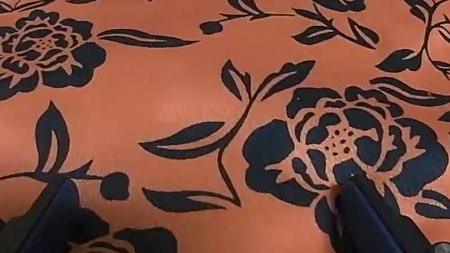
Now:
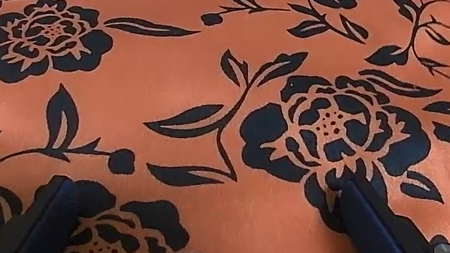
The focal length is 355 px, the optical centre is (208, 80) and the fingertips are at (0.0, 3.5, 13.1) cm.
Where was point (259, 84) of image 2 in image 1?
[263, 98]
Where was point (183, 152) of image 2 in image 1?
[181, 175]
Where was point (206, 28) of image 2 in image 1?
[205, 37]
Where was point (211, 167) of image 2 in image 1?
[212, 192]
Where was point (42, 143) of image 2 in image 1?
[31, 166]
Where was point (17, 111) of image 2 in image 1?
[6, 131]
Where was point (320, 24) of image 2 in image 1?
[327, 29]
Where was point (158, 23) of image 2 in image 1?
[154, 34]
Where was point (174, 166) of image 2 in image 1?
[172, 191]
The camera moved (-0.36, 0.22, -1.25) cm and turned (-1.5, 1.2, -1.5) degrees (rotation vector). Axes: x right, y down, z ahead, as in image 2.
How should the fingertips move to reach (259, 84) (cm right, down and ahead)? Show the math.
In image 1: (263, 98)
Lens distortion: small
Corrected for the turn = (263, 98) rotated by (1.5, -1.2, 1.5) degrees = (255, 90)
Shift in y = 90 - 84 = 6 px, too small to triangulate
Depth by eye ≈ 16.7 cm
Right of the camera = (x - centre x) * depth / focal length = (259 - 208) * 16.7 / 355 = 2.4 cm
Down from the camera = (y - centre y) * depth / focal length = (84 - 80) * 16.7 / 355 = 0.2 cm
From the fingertips = (right, down, depth) - fingertips = (2.4, 0.2, 16.7) - (0.0, 3.5, 13.1) = (2.4, -3.3, 3.6) cm
Between the fingers? no
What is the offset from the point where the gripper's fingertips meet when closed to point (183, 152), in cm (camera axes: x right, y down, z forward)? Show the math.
In image 1: (181, 175)
Lens distortion: small
Corrected for the turn = (181, 175) rotated by (1.5, -1.2, 1.5) degrees = (171, 164)
Shift in x = 171 - 183 = -12 px
Pixels from centre = 171 - 208 = -37 px
Depth = (focal length * move right - pixels from centre * move ahead) / shift = (355 * (-0.36) - (-37) * (-1.25)) / (-12) = (-127.8 - 46.25) / (-12) = -174.05 / (-12) = 14.5 cm
Right of the camera = (x - centre x) * depth / focal length = (183 - 208) * 14.5 / 355 = -1.0 cm
Down from the camera = (y - centre y) * depth / focal length = (152 - 80) * 14.5 / 355 = 2.9 cm
From the fingertips = (right, down, depth) - fingertips = (-1.0, 2.9, 14.5) - (0.0, 3.5, 13.1) = (-1.0, -0.6, 1.4) cm
Between the fingers? no
